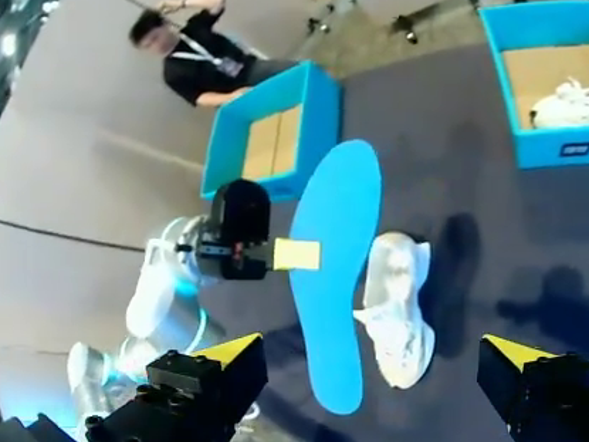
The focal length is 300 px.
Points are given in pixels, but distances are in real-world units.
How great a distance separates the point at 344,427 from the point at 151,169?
1768 mm

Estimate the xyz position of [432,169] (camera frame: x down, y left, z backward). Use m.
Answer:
(-0.104, -0.268, -0.540)

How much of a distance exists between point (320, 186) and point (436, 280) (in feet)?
1.151

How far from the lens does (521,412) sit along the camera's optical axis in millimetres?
56

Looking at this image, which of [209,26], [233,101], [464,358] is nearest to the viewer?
[464,358]

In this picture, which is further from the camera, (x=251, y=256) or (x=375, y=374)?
(x=375, y=374)

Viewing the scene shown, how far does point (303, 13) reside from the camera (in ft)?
6.798

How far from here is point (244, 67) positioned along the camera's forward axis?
5.079 feet

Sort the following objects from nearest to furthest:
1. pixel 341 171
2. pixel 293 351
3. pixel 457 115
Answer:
pixel 341 171 < pixel 457 115 < pixel 293 351

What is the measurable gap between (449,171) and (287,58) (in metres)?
2.114

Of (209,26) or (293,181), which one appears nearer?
(293,181)

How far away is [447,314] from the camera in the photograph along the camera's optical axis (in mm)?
468

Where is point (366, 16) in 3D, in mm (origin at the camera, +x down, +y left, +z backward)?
(-1544, -433, -1825)

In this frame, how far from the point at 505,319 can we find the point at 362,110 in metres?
0.566

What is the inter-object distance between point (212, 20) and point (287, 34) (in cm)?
87.9

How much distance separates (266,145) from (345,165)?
2.211 feet

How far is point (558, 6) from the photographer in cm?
28.0

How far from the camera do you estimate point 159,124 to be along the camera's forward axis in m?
1.768

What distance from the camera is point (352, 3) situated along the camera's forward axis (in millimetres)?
1968

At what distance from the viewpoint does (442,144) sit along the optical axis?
535 millimetres

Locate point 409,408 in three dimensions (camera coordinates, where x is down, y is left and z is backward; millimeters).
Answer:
(373, -204, -474)

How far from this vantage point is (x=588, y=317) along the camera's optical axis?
0.948 ft
